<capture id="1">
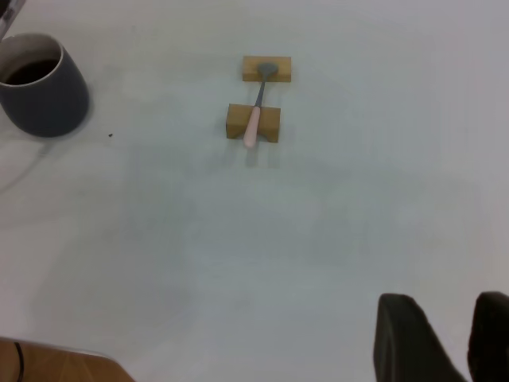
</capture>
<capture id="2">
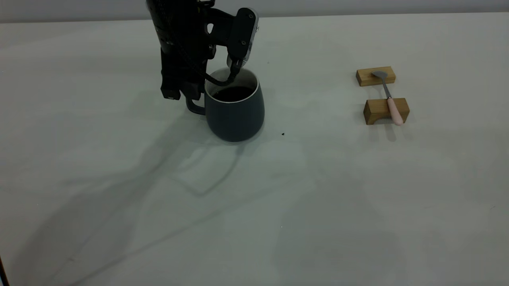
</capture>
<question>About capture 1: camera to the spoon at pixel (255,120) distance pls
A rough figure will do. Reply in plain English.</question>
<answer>Its depth is about 535mm.</answer>
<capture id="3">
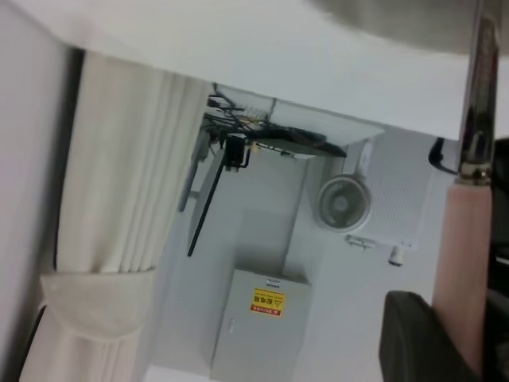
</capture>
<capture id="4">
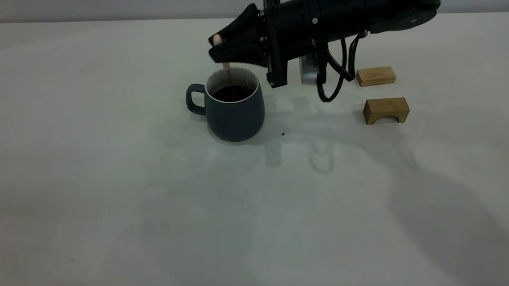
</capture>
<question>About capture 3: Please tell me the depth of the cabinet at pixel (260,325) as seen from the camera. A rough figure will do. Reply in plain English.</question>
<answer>The camera is 3360mm from the cabinet at pixel (260,325).</answer>
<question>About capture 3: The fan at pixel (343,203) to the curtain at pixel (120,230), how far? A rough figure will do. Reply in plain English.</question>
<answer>Roughly 2297mm.</answer>
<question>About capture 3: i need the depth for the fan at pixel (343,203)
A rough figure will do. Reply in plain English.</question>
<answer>It's 2913mm away.</answer>
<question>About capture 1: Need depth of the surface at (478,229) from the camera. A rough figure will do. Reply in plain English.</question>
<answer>Depth: 510mm.</answer>
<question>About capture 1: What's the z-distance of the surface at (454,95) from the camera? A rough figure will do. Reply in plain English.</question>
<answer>600mm from the camera.</answer>
